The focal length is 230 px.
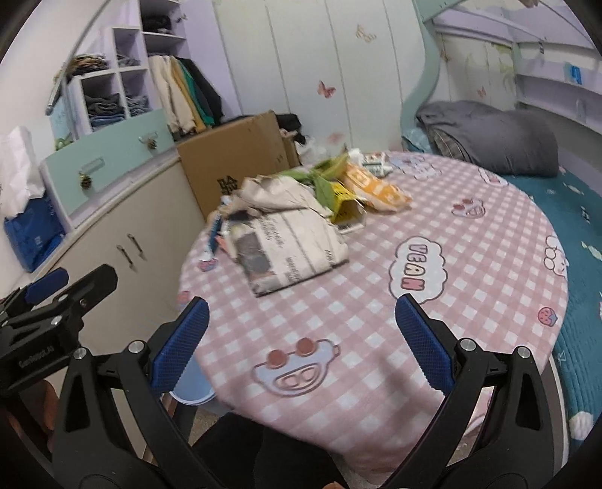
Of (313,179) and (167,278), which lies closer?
(313,179)

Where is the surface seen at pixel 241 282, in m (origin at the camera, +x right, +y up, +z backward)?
(-0.068, -0.057, -0.248)

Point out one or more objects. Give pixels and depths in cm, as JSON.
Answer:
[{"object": "yellow packet", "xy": [376, 188], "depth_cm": 29.4}]

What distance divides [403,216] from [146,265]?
902mm

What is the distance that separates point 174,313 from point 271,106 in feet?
4.58

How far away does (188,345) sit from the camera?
8.3 centimetres

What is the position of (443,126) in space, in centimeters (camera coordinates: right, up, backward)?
(73.4, 54.7, -96.1)

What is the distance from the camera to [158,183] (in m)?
0.87

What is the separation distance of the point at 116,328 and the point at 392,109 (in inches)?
74.54

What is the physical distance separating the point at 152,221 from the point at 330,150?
1.25 m

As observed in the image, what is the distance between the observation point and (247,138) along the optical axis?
903 millimetres

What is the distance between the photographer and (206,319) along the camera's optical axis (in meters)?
0.10

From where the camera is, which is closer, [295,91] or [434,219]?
[434,219]

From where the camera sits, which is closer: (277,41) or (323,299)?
(323,299)

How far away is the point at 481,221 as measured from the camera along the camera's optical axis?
0.23 metres

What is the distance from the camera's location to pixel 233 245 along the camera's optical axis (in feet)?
0.89

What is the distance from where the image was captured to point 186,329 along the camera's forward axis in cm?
8.3

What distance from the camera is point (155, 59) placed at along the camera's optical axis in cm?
81.4
